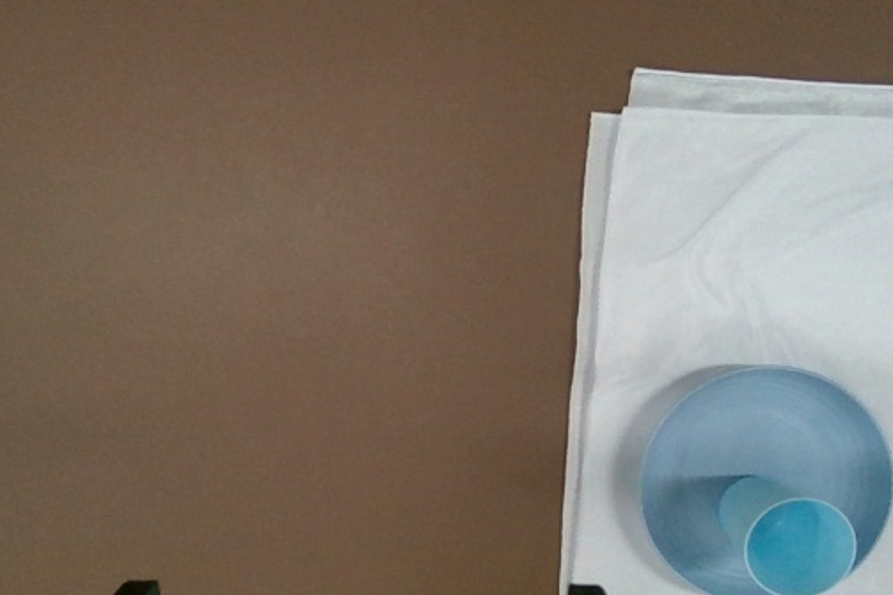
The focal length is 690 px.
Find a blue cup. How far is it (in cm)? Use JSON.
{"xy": [801, 546], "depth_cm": 51.8}
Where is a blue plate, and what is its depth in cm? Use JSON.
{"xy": [721, 466], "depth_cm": 56.6}
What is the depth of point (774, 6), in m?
0.533
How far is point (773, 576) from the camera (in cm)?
50.9
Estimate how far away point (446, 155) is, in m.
0.567
